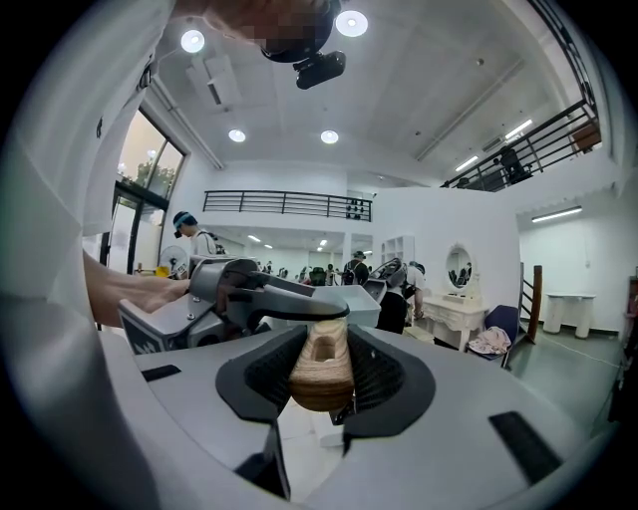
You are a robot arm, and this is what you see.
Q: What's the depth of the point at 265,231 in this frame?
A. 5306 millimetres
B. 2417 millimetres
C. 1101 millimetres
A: A. 5306 millimetres
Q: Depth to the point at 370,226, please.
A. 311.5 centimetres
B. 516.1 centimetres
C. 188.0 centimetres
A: B. 516.1 centimetres
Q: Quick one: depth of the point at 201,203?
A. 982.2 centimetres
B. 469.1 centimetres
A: B. 469.1 centimetres
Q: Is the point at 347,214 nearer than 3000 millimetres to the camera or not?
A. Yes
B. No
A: B. No
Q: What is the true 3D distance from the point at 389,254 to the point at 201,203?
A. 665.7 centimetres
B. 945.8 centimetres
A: A. 665.7 centimetres
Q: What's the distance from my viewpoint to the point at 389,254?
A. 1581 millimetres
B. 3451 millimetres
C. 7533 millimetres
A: B. 3451 millimetres
